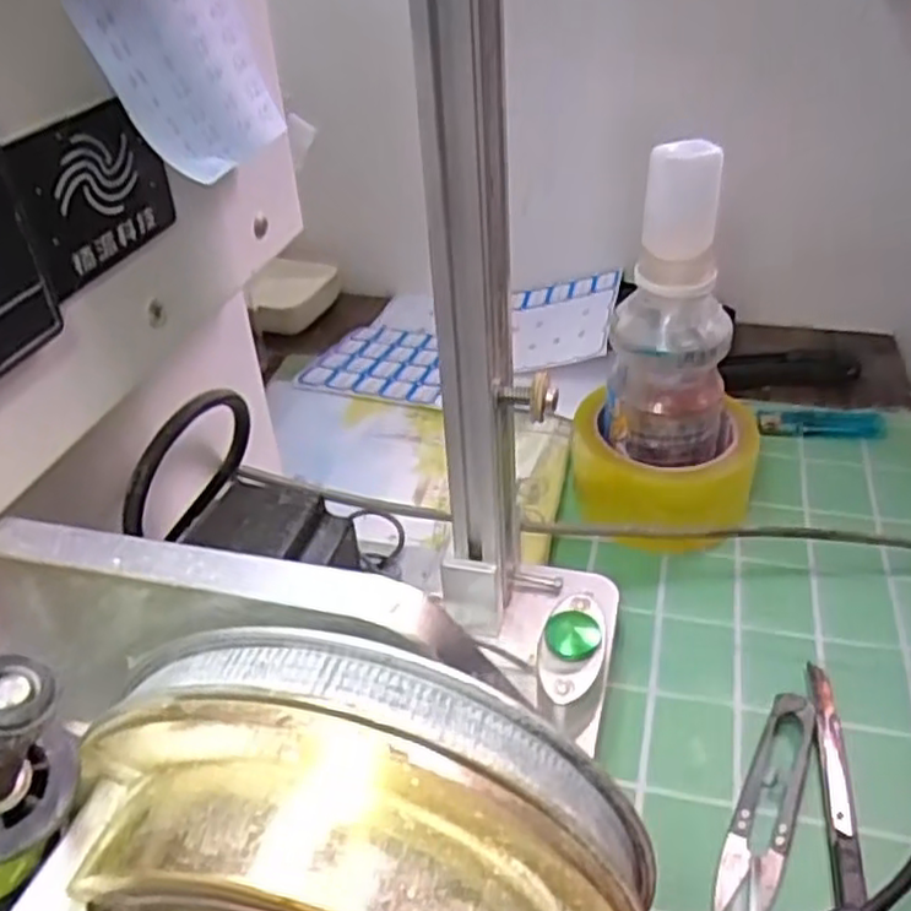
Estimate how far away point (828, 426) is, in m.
0.551
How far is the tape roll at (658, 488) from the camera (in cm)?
48.9
